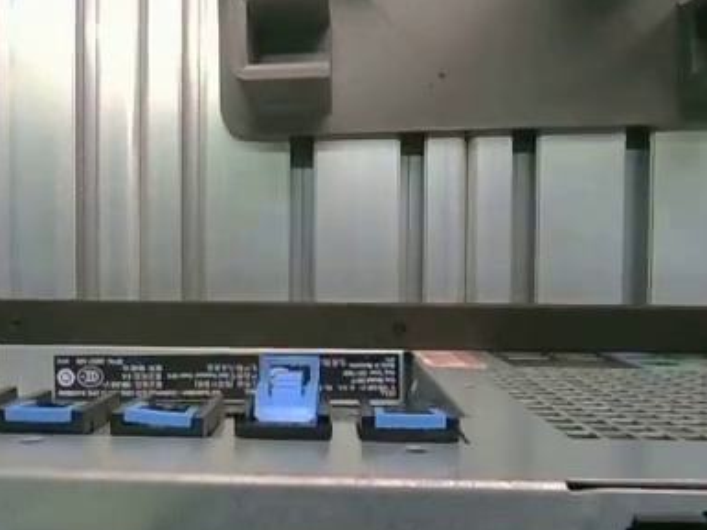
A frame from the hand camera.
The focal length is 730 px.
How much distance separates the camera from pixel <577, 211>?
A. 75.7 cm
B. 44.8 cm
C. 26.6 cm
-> C.
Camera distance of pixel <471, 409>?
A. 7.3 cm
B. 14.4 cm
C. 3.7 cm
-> B.
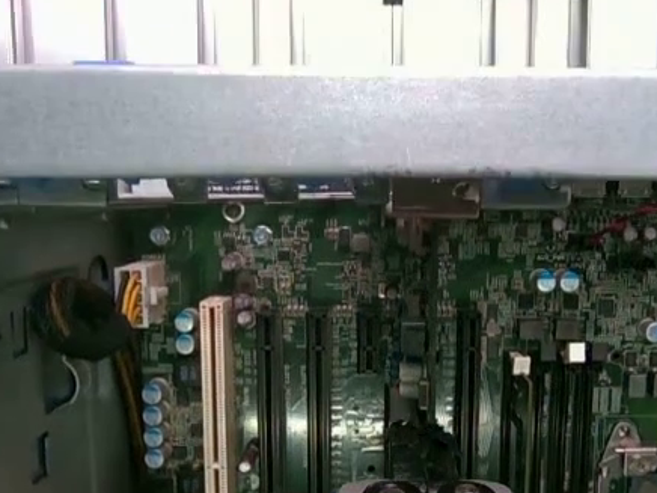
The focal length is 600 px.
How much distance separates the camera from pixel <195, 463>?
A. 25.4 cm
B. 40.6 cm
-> A.
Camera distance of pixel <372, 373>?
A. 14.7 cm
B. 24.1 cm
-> B.
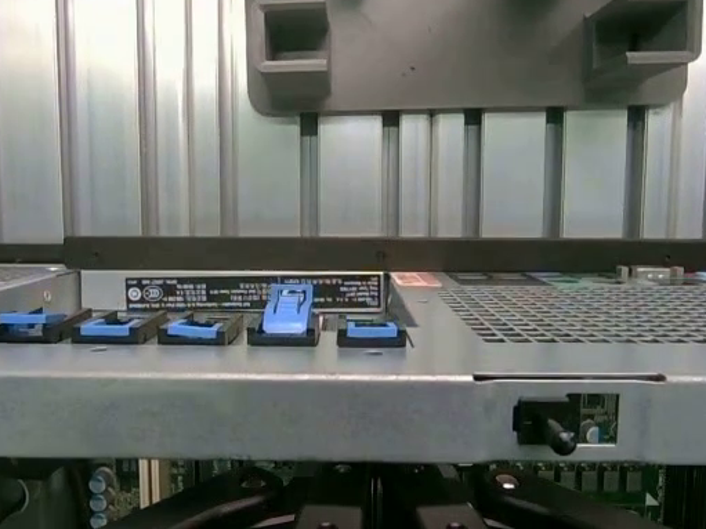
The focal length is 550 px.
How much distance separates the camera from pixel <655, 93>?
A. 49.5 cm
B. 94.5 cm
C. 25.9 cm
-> C.
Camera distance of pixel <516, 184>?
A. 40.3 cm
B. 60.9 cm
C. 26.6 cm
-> C.
